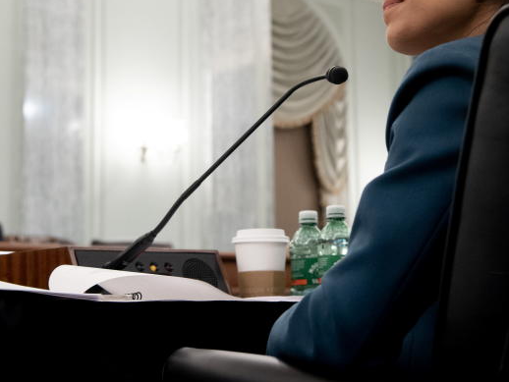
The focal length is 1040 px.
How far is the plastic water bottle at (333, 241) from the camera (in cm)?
225.4
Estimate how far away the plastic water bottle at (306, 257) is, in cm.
224.2
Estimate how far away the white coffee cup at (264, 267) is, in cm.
213.9
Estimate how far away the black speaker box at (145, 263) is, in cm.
194.1
